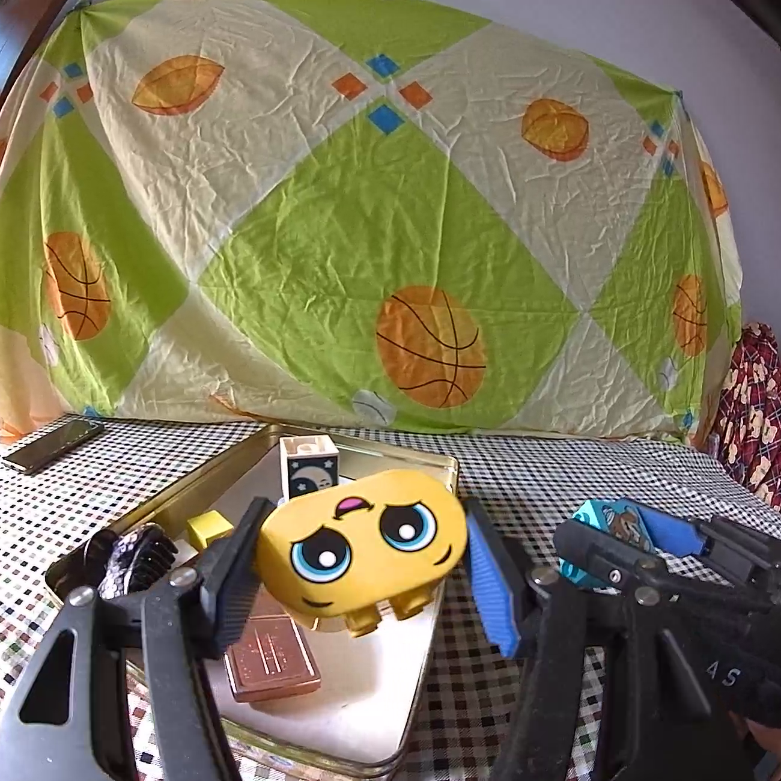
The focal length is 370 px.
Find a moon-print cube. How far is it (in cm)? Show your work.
Position in the image: (309, 467)
Opposite edges: (281, 470), (338, 462)
Apparent size = √((338 - 281)² + (470 - 462)²) = 58 px
Real size ≈ 3.3 cm
Depth = focal length × real size / apparent size = 370 × 3.3 / 58 = 21.1 cm
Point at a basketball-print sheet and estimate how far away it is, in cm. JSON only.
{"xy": [375, 240], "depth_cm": 41.1}
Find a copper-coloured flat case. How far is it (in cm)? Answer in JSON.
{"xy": [272, 661], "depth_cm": 13.9}
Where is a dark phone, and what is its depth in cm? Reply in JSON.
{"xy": [54, 444], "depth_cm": 34.3}
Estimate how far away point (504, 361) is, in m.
0.475
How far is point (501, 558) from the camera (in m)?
0.082
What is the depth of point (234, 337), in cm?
45.1
